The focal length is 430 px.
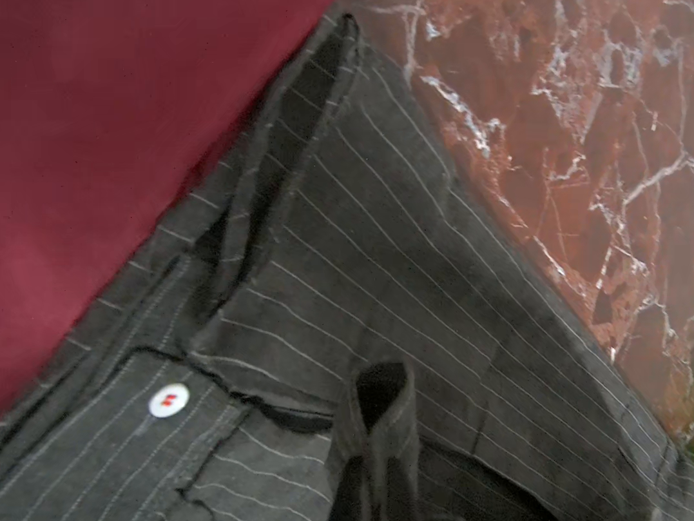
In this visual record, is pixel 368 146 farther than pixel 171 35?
Yes

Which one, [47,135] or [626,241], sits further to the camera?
[626,241]

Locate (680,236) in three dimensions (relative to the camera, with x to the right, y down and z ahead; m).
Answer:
(0.272, -0.019, 0.331)

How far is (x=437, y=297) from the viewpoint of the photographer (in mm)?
210

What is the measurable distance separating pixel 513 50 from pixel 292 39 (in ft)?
0.455

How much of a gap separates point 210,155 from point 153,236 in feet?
0.091

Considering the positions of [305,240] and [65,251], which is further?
[305,240]

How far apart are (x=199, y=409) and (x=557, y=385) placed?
0.750 ft

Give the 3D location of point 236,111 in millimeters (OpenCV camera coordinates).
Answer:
(-32, -41, 128)

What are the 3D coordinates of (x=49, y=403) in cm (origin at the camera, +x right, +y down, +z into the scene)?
(-7.7, 3.5, 12.3)

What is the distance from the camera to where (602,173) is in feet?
0.880

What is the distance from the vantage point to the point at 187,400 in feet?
0.492

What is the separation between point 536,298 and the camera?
0.796ft

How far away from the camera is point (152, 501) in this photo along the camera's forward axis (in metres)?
0.157

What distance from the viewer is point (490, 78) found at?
0.210 m

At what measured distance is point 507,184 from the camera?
0.760ft

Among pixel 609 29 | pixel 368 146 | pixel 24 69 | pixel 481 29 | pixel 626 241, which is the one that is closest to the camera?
pixel 24 69

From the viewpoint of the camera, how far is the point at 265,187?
13.9cm

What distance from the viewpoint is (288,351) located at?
0.161 metres

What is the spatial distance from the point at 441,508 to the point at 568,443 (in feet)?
0.354

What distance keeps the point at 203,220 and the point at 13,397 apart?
0.065m

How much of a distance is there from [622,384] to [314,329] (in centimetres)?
25.8

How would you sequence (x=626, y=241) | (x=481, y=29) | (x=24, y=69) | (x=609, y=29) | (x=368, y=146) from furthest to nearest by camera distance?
(x=626, y=241)
(x=609, y=29)
(x=481, y=29)
(x=368, y=146)
(x=24, y=69)
